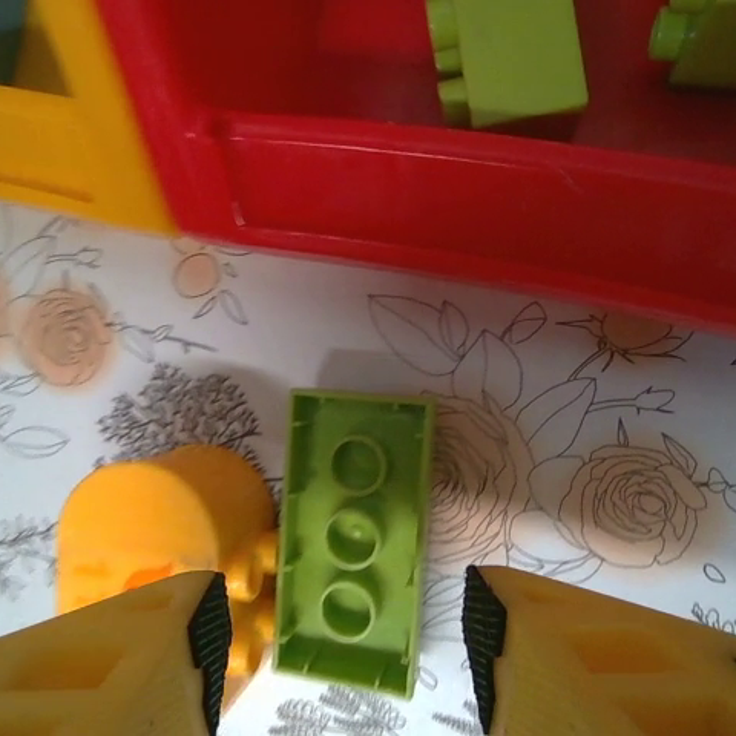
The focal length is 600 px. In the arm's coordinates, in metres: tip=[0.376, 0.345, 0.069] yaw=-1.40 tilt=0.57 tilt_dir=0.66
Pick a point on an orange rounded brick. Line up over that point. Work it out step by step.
Orange rounded brick: at (158, 529)
Going straight down, the gripper lands at: (393, 541)
Offset right in the picture ≈ -0.044 m
Offset up in the picture ≈ 0.005 m
Picture right, in the arm's axes = (cos(yaw), sin(yaw)) = (cos(-1.40), sin(-1.40)) = (0.170, -0.985)
Picture up, in the arm's axes = (-sin(yaw), cos(yaw)) = (0.985, 0.170)
Move = offset right × picture right + offset up × picture up = -0.044 × (0.170, -0.985) + 0.005 × (0.985, 0.170) = (-0.003, 0.044) m
Target = tip + move = (0.376, 0.345) + (-0.003, 0.044) = (0.373, 0.389) m
Length of the move = √((-0.003)² + 0.044²) = 0.044 m
Lined up before the move (within 0.02 m)? 0.044 ≥ 0.02, so no
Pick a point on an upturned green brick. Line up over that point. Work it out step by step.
Upturned green brick: at (354, 538)
Going straight down, the gripper lands at: (393, 541)
Offset right in the picture ≈ -0.009 m
Offset up in the picture ≈ 0.000 m
Picture right, in the arm's axes = (cos(yaw), sin(yaw)) = (cos(-1.40), sin(-1.40)) = (0.170, -0.985)
Picture up, in the arm's axes = (-sin(yaw), cos(yaw)) = (0.985, 0.170)
Move = offset right × picture right + offset up × picture up = -0.009 × (0.170, -0.985) + 0.000 × (0.985, 0.170) = (-0.002, 0.009) m
Target = tip + move = (0.376, 0.345) + (-0.002, 0.009) = (0.374, 0.354) m
Length of the move = √((-0.002)² + 0.009²) = 0.009 m
Lined up before the move (within 0.02 m)? 0.009 < 0.02, so yes
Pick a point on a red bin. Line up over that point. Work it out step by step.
Red bin: at (488, 200)
Going straight down, the gripper lands at: (393, 541)
Offset right in the picture ≈ 0.023 m
Offset up in the picture ≈ 0.061 m
Picture right, in the arm's axes = (cos(yaw), sin(yaw)) = (cos(-1.40), sin(-1.40)) = (0.170, -0.985)
Picture up, in the arm's axes = (-sin(yaw), cos(yaw)) = (0.985, 0.170)
Move = offset right × picture right + offset up × picture up = 0.023 × (0.170, -0.985) + 0.061 × (0.985, 0.170) = (0.064, -0.012) m
Target = tip + move = (0.376, 0.345) + (0.064, -0.012) = (0.440, 0.333) m
Length of the move = √(0.064² + (-0.012)²) = 0.065 m
Lined up before the move (within 0.02 m)? 0.065 ≥ 0.02, so no
